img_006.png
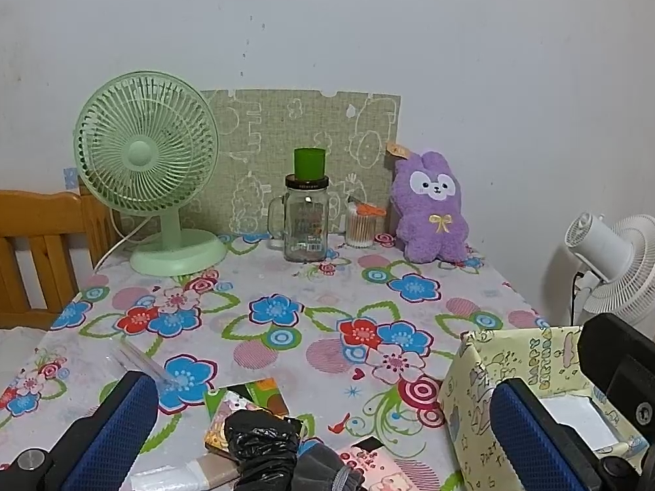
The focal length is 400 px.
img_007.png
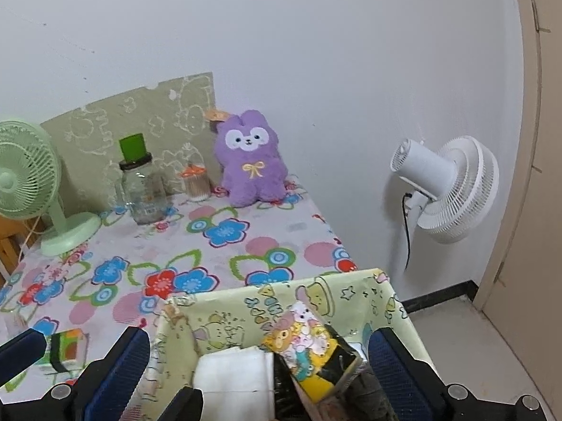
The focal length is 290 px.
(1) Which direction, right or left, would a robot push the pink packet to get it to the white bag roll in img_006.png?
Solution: Left.
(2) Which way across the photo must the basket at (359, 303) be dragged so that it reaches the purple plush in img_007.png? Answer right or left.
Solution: Left.
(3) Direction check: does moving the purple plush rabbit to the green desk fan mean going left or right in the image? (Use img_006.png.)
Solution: Left.
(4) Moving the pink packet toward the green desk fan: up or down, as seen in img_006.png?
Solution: Up.
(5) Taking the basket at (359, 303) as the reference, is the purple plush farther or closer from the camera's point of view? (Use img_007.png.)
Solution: Farther.
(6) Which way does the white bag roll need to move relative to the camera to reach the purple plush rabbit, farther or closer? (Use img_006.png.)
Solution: Farther.
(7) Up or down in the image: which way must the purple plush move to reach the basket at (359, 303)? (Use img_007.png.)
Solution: Down.
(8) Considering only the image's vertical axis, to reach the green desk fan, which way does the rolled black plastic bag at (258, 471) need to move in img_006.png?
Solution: Up.
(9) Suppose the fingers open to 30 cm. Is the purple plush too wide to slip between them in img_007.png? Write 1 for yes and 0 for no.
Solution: 0
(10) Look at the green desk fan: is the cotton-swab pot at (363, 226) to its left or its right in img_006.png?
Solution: Right.
